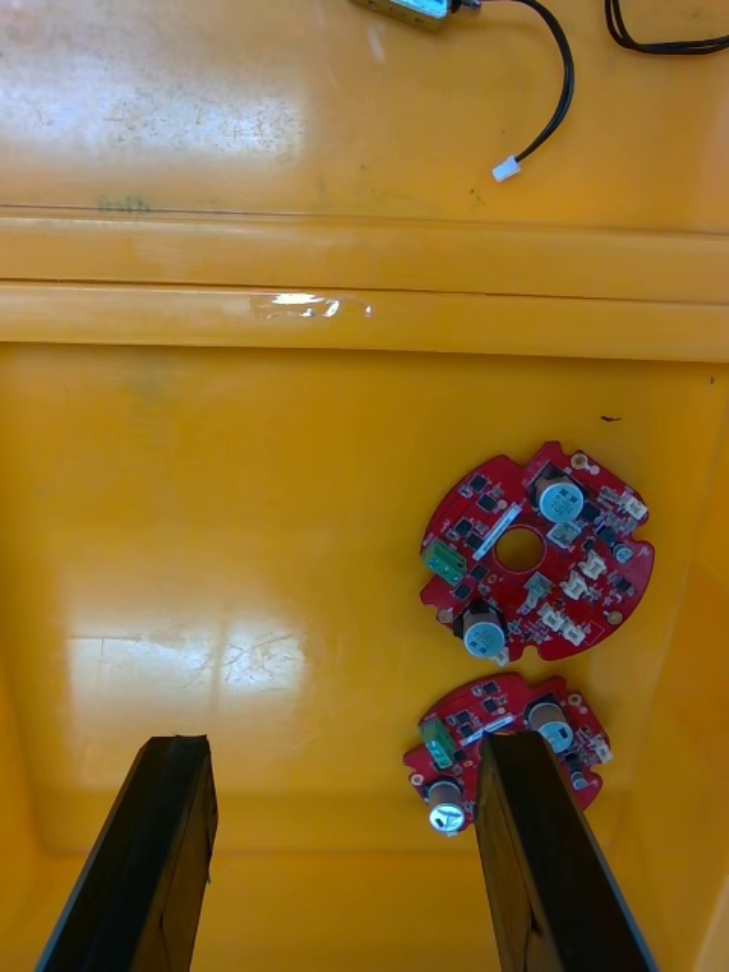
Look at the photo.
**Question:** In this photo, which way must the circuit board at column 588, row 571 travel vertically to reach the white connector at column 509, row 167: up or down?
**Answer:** up

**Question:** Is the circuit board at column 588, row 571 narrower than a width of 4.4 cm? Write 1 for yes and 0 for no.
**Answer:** 0

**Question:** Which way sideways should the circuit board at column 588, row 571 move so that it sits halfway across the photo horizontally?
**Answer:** left

